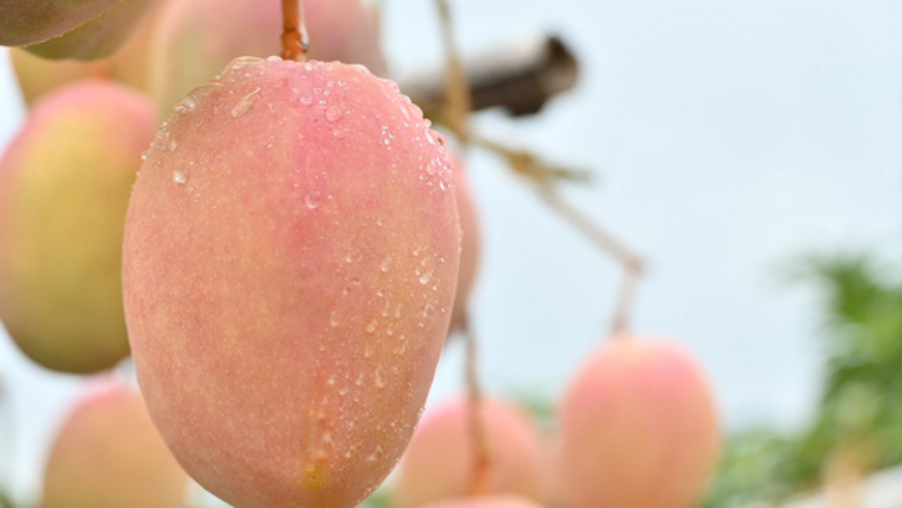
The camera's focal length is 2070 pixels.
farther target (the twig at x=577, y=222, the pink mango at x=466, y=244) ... the twig
